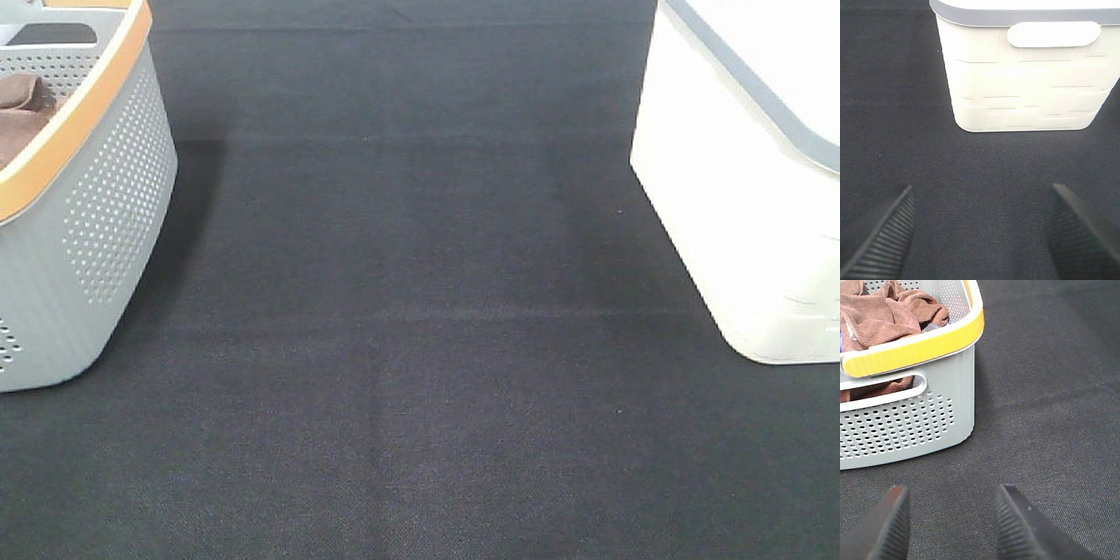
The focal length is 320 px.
The horizontal offset in the image from the tool tip to the basket at 885,428 is 0.070 m to the left.
Moving straight along its axis, the tool tip reaches the level of the basket at 885,428 after 0.245 m.
